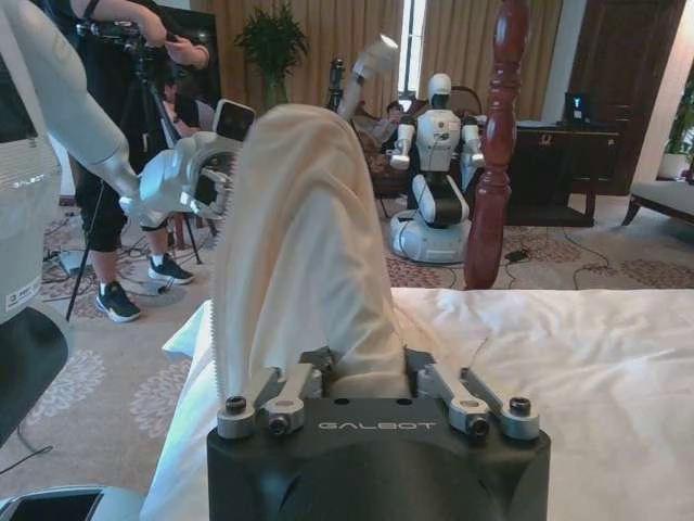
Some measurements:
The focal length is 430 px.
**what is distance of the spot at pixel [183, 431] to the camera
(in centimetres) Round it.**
65 cm

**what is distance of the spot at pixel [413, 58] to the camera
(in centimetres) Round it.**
477 cm

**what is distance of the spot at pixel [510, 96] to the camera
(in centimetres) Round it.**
101 cm

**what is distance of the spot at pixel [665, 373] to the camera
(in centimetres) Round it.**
72 cm

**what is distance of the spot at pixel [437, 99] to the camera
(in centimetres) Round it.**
272 cm

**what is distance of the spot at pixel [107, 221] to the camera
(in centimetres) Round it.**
194 cm

